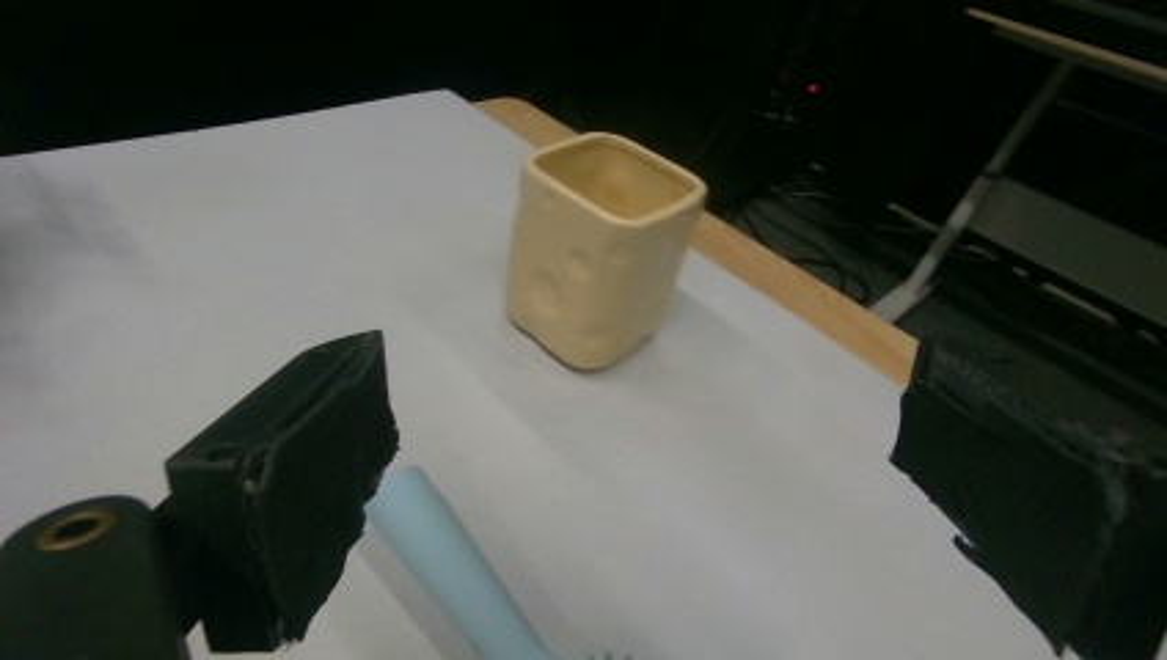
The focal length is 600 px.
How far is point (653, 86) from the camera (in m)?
1.733
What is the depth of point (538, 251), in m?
0.331
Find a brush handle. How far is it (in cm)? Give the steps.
Location: (414, 521)
Edge pixels: (435, 595), (482, 557)
Size in pixels = √((482 − 435)² + (595 − 557)²) = 60 px
Real size ≈ 2.3 cm
Distance from the camera = focal length × real size / size in pixels = 600 × 2.3 / 60 = 23.0 cm
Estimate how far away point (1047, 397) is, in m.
0.071
